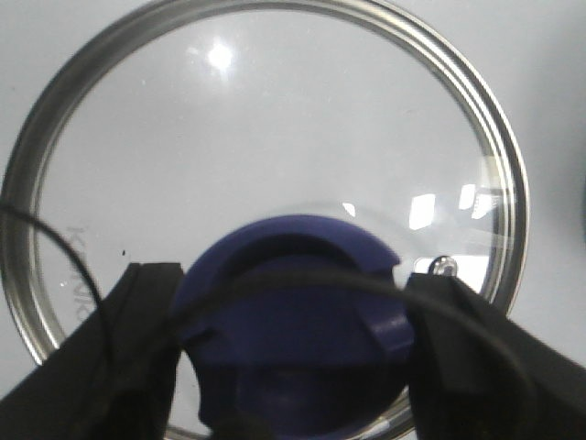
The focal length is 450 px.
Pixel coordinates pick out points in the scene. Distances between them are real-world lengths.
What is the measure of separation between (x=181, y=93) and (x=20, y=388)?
20.7 centimetres

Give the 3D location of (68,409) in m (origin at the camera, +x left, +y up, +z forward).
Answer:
(0.033, -0.030, 0.066)

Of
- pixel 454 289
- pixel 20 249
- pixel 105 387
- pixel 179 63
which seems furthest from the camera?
pixel 179 63

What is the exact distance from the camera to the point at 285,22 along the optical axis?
25.2 centimetres

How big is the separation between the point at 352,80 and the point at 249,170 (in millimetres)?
79

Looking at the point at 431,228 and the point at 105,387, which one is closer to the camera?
the point at 105,387

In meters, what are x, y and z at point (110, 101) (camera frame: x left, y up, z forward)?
(0.102, 0.056, 0.254)

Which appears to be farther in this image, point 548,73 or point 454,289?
point 548,73

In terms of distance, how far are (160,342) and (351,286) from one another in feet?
0.119

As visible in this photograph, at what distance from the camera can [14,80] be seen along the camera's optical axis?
0.825 feet

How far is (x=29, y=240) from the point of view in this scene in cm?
15.8

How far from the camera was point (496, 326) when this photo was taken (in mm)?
83

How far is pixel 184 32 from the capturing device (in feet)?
0.821

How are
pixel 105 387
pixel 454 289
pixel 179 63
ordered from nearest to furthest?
pixel 105 387, pixel 454 289, pixel 179 63

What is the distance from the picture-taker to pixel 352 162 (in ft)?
0.862

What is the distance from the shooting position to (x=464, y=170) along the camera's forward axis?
26.7 centimetres

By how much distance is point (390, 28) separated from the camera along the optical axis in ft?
0.503

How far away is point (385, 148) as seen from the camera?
0.863ft

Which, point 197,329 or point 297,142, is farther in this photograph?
point 297,142

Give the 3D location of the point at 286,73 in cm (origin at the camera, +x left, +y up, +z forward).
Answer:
(0.4, 7.2, 25.6)

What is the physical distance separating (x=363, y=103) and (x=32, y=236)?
17.9 centimetres

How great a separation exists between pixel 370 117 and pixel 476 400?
204 millimetres
